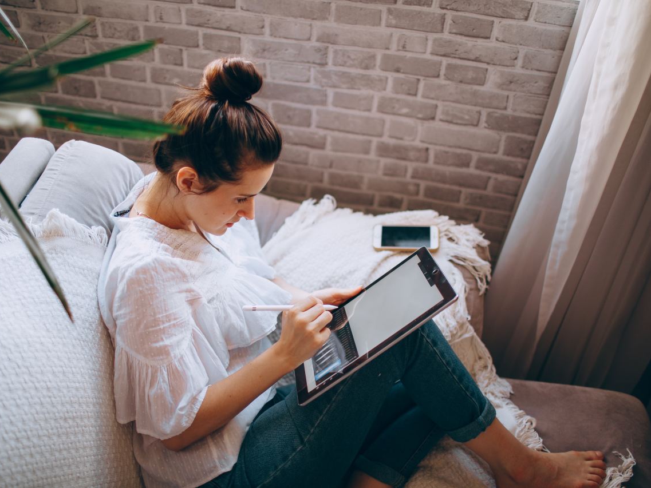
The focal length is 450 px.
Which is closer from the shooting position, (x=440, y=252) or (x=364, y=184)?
(x=440, y=252)

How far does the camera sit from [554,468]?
3.30ft

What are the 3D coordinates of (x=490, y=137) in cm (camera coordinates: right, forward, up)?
(60, 166, 39)

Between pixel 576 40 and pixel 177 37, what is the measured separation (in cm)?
127

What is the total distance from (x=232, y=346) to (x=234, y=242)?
1.03ft

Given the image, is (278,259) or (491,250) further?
(491,250)

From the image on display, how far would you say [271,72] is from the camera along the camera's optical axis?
1603mm

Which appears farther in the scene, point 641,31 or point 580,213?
point 580,213

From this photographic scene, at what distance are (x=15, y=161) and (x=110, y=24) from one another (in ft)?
2.37

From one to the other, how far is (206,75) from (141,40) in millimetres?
887

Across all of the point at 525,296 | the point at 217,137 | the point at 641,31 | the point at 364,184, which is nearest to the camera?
the point at 217,137

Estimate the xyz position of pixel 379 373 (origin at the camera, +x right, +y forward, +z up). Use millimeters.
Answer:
(110, 927, -264)

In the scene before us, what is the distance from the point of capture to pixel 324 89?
1.62 meters

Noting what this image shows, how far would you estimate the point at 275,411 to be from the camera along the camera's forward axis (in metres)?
0.94

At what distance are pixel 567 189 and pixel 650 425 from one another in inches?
24.7

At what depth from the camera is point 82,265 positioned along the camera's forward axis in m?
0.89

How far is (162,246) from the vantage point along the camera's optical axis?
35.2 inches

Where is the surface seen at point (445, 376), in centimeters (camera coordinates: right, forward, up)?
(25, 96, -28)

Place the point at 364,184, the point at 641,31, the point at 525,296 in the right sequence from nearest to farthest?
1. the point at 641,31
2. the point at 525,296
3. the point at 364,184

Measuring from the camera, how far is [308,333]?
860 millimetres

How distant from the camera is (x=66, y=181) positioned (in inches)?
40.8

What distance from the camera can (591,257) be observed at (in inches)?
51.0

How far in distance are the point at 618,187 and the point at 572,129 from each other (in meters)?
0.20
